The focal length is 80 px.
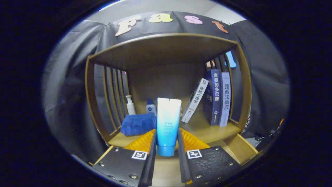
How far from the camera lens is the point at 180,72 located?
52.9cm

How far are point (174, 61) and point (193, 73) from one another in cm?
16.2

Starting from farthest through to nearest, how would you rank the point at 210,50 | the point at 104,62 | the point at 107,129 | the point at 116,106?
the point at 107,129 → the point at 116,106 → the point at 210,50 → the point at 104,62

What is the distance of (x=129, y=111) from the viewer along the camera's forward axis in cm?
46.7

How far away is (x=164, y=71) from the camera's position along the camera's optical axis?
526 mm

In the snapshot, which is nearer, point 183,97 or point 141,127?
point 141,127

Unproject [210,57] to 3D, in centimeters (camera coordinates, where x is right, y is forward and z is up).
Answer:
(23.4, 37.5, 24.9)

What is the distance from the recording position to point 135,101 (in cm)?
54.7

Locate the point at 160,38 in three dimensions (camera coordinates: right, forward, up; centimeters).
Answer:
(-2.0, 18.7, 19.2)

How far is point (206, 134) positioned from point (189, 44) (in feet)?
1.26

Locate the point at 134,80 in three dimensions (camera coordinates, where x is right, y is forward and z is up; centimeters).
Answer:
(-22.6, 52.9, 12.5)

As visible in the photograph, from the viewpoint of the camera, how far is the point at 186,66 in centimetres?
52.3

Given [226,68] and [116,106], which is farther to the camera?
[116,106]

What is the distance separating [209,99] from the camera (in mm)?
361

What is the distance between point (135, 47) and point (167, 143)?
30.2 centimetres

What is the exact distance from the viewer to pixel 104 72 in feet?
0.92

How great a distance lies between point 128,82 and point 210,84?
48.5 cm

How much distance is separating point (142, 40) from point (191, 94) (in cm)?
46.1

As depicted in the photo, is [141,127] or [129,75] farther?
[129,75]

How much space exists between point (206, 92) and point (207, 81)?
0.10m

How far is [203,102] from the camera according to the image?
0.55 metres

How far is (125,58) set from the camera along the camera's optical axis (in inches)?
11.26

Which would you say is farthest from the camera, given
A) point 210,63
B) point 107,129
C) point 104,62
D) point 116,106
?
point 107,129
